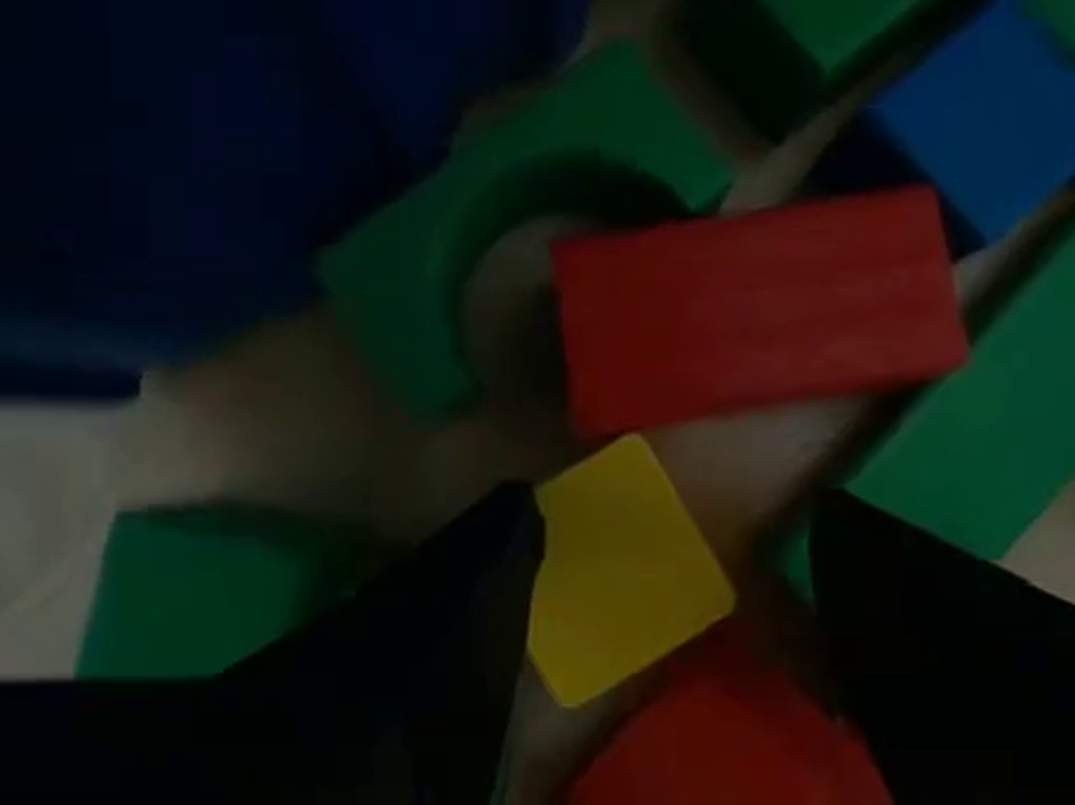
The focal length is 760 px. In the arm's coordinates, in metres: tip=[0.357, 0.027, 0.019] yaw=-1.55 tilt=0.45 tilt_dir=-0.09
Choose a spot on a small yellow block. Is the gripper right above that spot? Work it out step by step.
Small yellow block: pixel (619, 566)
Where the gripper would land: (676, 520)
Gap right in the picture ≈ -0.008 m
Gap up in the picture ≈ -0.006 m
Picture right, in the arm's axes = (cos(yaw), sin(yaw)) = (cos(-1.55), sin(-1.55)) = (0.021, -1.000)
Picture up, in the arm's axes = (-sin(yaw), cos(yaw)) = (1.000, 0.021)
Move = gap right × picture right + gap up × picture up = -0.008 × (0.021, -1.000) + (-0.006) × (1.000, 0.021) = (-0.006, 0.008) m
Goal = tip + move = (0.357, 0.027) + (-0.006, 0.008) = (0.351, 0.035) m
Distance to move = √((-0.006)² + 0.008²) = 0.010 m
Lined up (within 0.02 m)? 0.010 < 0.02, so yes
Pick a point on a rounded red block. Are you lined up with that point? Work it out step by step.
Rounded red block: pixel (718, 735)
Where the gripper would land: (676, 520)
Gap right in the picture ≈ 0.009 m
Gap up in the picture ≈ -0.035 m
Picture right, in the arm's axes = (cos(yaw), sin(yaw)) = (cos(-1.55), sin(-1.55)) = (0.021, -1.000)
Picture up, in the arm's axes = (-sin(yaw), cos(yaw)) = (1.000, 0.021)
Move = gap right × picture right + gap up × picture up = 0.009 × (0.021, -1.000) + (-0.035) × (1.000, 0.021) = (-0.035, -0.010) m
Goal = tip + move = (0.357, 0.027) + (-0.035, -0.010) = (0.322, 0.017) m
Distance to move = √((-0.035)² + (-0.010)²) = 0.036 m
Lined up (within 0.02 m)? 0.036 ≥ 0.02, so no
